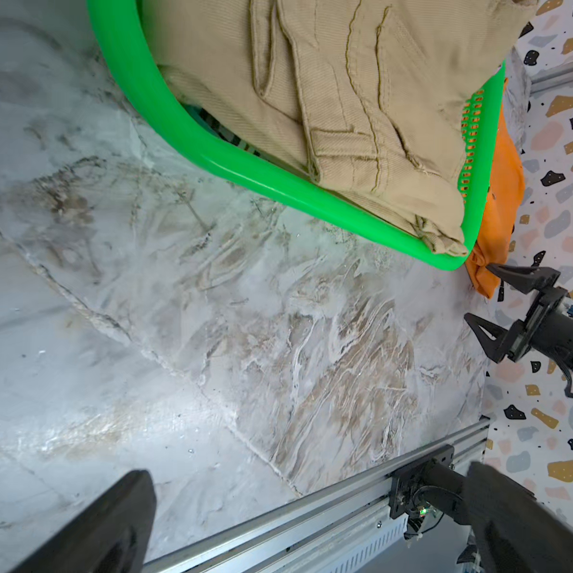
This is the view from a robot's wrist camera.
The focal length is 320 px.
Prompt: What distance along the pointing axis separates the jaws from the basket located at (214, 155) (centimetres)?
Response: ~10.1 cm

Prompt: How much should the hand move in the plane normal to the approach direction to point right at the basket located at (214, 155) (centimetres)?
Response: left by 4.5 cm, up by 7.4 cm

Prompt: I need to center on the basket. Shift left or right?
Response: left

